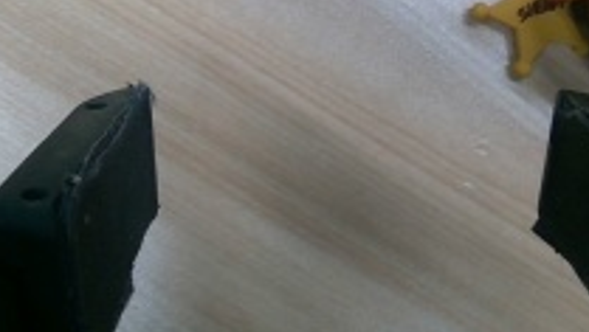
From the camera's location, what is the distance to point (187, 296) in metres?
0.140

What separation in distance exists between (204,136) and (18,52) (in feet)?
0.148

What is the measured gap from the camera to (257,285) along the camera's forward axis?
14.1 cm

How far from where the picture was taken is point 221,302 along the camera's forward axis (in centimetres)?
14.1

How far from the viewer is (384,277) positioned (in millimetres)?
143

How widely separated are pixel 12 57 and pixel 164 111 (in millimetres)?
36

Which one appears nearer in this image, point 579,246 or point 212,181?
point 579,246

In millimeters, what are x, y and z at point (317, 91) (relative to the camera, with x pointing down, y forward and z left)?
(-17, 139, -5)

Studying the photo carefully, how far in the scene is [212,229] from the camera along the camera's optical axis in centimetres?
13.9

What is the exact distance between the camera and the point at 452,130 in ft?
0.464

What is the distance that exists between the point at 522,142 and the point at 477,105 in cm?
1.4

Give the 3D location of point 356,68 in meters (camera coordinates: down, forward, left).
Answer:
(-0.022, 0.139, -0.014)

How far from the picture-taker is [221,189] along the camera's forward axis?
0.139m

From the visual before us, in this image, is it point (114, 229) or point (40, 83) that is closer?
point (114, 229)

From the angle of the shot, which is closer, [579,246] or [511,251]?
[579,246]

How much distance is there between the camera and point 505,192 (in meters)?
0.143

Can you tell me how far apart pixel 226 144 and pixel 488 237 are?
0.064 metres

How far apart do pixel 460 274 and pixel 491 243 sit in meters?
0.010

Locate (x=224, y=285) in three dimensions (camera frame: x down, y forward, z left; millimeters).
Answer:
(27, 141, 16)

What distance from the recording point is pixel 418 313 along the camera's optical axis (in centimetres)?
14.4

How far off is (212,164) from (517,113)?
72 millimetres
